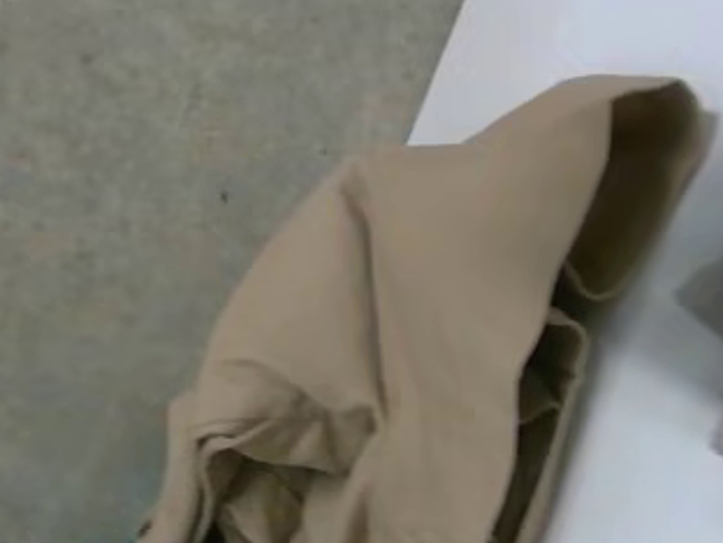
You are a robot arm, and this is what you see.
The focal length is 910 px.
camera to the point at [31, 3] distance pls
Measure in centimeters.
53.8 centimeters.

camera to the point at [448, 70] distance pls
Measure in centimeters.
57.8 centimeters.

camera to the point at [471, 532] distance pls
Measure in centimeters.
27.4 centimeters.

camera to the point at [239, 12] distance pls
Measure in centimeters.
56.9 centimeters.

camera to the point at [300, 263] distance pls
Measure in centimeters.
41.9 centimeters.

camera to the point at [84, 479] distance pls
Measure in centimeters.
60.4 centimeters.

